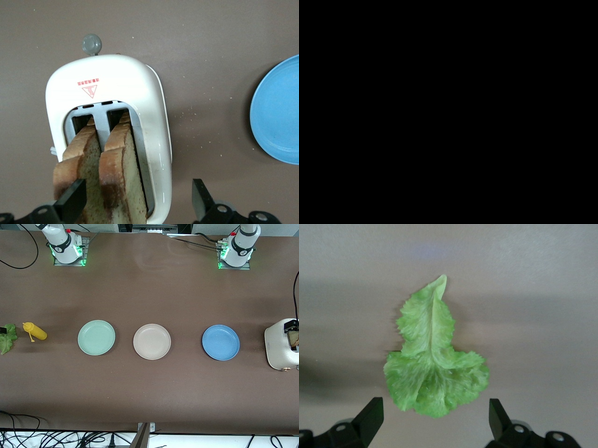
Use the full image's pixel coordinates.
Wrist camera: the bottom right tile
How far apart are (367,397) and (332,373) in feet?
0.164

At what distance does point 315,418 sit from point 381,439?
0.088 meters

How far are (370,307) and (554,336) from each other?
8.46 inches

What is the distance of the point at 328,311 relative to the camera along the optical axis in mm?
183

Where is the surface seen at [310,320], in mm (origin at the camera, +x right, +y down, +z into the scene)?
(-143, -17, 184)

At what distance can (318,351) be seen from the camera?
0.646 ft

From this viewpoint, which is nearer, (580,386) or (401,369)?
(401,369)

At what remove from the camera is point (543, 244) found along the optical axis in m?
0.181

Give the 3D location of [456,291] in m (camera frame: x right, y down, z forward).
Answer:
(0.007, -0.047, 0.189)

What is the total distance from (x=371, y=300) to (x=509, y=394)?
20.8cm

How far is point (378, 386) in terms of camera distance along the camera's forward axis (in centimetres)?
22.2

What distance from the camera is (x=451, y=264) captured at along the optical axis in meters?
0.179

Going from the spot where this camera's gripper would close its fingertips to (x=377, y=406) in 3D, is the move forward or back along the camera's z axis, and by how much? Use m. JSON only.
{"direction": "back", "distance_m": 0.025}

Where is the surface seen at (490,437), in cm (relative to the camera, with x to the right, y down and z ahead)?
(6.2, 15.4, 27.3)

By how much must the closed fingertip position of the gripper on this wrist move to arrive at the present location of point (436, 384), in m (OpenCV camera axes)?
(-0.005, -0.003, 0.052)

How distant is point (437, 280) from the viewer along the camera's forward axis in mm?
180

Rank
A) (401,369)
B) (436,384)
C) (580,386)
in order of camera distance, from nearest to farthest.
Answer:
1. (401,369)
2. (436,384)
3. (580,386)

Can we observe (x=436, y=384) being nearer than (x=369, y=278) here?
No

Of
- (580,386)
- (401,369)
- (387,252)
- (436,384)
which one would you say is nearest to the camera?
(387,252)

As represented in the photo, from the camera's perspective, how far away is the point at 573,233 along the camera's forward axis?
180 mm

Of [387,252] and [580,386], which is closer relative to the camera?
[387,252]

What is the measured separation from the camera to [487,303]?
0.197 meters

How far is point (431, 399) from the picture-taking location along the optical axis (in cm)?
21.9

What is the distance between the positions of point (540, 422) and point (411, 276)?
276 mm

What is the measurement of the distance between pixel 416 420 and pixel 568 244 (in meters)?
0.276

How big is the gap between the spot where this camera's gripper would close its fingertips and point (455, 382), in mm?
60

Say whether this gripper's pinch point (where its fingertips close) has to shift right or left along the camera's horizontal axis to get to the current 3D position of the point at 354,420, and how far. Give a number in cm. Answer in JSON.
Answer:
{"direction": "left", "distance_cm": 5.0}
